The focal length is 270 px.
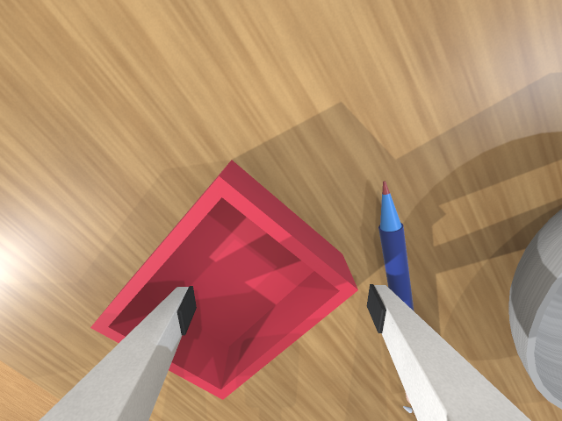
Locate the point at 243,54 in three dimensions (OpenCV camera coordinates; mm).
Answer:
(-14, -60, 103)

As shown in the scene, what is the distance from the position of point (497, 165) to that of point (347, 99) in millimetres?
75

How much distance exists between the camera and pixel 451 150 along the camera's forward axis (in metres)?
0.118

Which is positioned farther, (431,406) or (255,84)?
(255,84)

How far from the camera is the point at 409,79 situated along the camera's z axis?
0.107m

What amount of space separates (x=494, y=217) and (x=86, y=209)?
0.195 m

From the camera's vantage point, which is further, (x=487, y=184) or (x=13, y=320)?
(x=13, y=320)

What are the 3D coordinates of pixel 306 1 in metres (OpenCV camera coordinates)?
(0.009, -0.075, 0.097)

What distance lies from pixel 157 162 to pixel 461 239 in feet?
0.492

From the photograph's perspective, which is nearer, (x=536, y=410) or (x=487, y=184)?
(x=487, y=184)

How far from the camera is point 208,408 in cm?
18.0

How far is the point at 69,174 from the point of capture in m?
0.119

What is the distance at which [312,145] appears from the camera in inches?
4.58

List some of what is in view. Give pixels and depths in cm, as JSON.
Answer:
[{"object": "tray", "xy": [235, 282], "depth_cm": 13.9}, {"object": "pen", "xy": [394, 250], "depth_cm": 12.4}]

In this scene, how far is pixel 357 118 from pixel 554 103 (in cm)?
8.2

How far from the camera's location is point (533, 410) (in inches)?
7.36

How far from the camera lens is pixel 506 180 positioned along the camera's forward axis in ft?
0.406

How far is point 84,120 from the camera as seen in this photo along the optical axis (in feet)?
0.364
